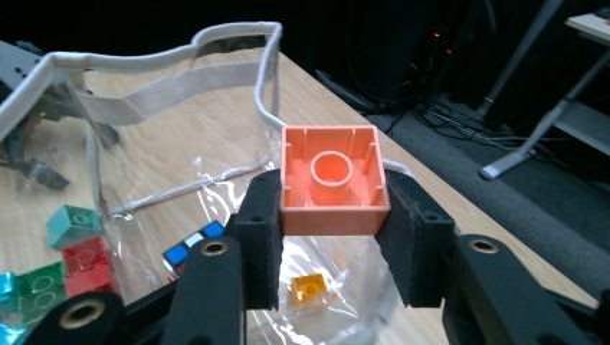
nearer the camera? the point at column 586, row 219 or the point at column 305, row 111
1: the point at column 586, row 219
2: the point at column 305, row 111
2: the point at column 305, row 111
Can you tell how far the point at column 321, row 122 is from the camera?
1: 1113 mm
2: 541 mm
2: 541 mm
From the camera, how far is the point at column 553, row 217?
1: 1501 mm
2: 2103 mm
1: 1501 mm
